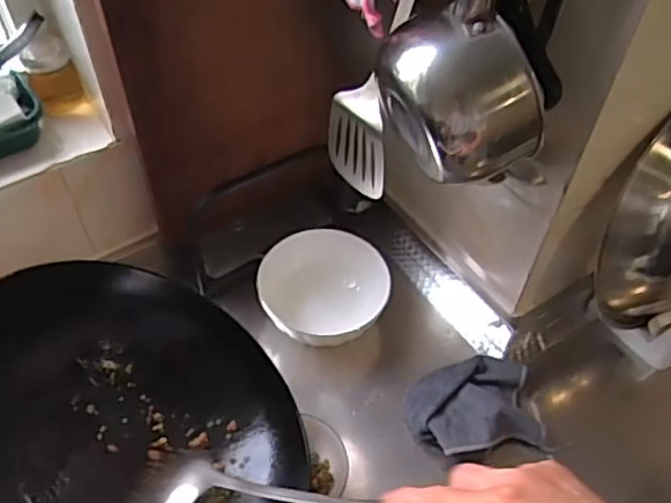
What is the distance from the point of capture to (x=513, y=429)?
746 mm

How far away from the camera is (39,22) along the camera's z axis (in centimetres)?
73.4

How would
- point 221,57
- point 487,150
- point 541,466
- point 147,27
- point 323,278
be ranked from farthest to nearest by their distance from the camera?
point 323,278 > point 221,57 > point 147,27 > point 487,150 > point 541,466

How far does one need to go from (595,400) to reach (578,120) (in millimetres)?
584

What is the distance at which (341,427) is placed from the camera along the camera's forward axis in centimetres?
118.1

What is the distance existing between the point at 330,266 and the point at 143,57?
1.157 feet

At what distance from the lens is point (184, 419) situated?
2.125 ft

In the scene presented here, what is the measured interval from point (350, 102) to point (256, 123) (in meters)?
0.21

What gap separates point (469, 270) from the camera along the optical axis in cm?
85.8

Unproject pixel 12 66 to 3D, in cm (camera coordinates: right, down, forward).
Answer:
(-35.7, -20.3, 74.2)

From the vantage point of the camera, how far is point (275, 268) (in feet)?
2.84

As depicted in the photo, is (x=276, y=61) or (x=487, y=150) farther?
(x=276, y=61)

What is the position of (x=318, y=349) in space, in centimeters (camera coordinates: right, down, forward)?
(-2.2, 12.5, 84.1)

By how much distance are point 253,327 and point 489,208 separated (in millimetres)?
337

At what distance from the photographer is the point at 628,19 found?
0.52 metres

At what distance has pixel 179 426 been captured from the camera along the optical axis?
0.64 metres

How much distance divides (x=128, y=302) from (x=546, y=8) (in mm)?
444

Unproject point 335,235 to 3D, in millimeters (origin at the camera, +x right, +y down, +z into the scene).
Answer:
(-1, -20, 853)

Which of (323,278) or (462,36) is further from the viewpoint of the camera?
(323,278)

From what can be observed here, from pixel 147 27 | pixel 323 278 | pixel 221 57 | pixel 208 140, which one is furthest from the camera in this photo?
pixel 323 278

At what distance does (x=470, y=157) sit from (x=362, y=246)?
13.29 inches

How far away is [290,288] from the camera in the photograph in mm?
873
